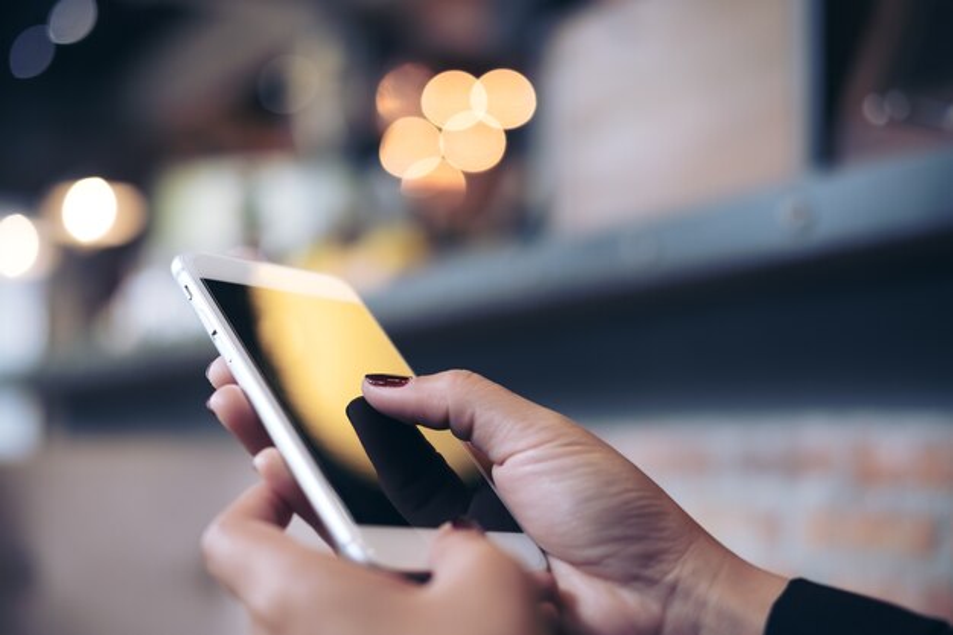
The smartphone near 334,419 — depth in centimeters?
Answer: 48.9 centimeters
